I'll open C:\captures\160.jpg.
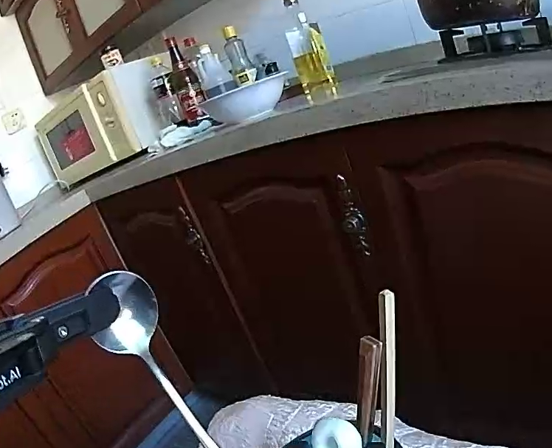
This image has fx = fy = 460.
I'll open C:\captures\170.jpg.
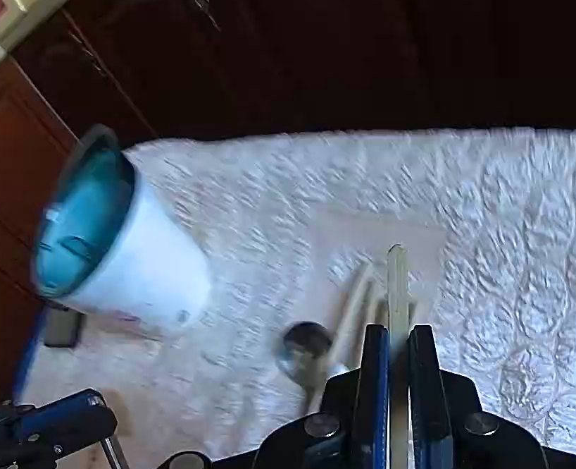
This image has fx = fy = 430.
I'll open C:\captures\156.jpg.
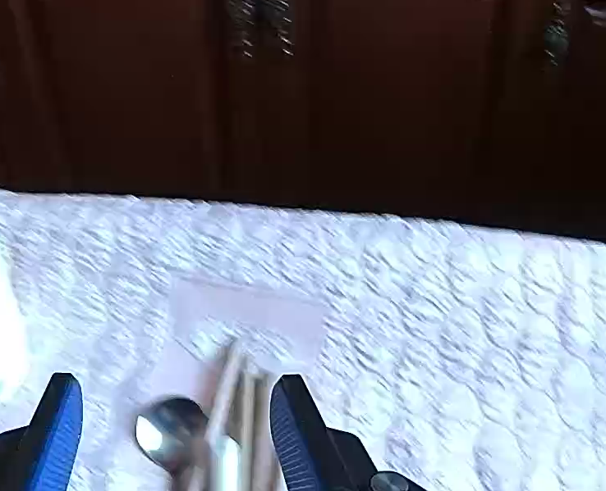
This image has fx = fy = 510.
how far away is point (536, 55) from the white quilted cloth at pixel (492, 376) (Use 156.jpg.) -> approx. 53.4 centimeters
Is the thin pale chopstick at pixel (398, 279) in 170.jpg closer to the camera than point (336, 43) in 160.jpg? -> yes
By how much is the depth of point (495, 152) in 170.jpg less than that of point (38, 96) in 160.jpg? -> 135.4 centimeters
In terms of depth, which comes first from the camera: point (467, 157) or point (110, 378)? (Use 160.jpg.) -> point (467, 157)
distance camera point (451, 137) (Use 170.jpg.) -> approx. 25.9 centimeters
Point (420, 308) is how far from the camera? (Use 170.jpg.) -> approx. 25.5 centimeters
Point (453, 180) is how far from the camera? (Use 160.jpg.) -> approx. 61.1 centimeters
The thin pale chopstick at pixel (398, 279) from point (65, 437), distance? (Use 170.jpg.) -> approx. 16.5 centimeters
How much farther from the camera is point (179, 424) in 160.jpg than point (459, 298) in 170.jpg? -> 110.3 centimeters
